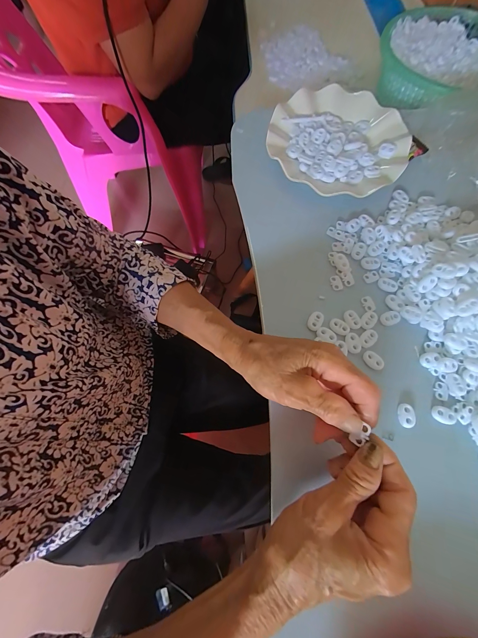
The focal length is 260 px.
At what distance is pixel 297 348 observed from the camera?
20.6 cm

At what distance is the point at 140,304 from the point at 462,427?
35.5 cm

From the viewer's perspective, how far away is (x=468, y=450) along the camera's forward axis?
0.251m

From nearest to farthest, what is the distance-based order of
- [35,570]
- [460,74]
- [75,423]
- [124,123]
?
[75,423]
[460,74]
[35,570]
[124,123]

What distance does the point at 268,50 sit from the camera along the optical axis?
581mm

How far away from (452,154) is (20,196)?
490 mm

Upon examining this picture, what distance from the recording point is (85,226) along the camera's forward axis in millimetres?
261

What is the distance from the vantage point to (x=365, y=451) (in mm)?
187

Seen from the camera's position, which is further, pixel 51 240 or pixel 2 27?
pixel 2 27

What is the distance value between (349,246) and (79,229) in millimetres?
297

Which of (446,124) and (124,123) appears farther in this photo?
(124,123)

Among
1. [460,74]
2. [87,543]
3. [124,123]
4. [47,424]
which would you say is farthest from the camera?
[124,123]

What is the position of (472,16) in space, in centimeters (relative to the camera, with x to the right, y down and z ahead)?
(39.0, -50.5, 43.8)

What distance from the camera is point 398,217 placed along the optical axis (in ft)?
1.077

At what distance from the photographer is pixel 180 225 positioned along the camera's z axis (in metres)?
1.240

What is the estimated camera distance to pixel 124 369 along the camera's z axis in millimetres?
310

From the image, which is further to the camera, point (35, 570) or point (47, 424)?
point (35, 570)

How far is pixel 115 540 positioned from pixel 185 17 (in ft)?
3.356

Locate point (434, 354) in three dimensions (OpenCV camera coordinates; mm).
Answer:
(208, 38, 278)

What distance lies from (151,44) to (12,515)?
0.796m

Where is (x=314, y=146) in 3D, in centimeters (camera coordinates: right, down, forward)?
(9.9, -22.8, 34.7)

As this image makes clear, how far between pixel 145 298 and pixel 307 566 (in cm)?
26.1

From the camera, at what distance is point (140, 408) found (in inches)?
14.32
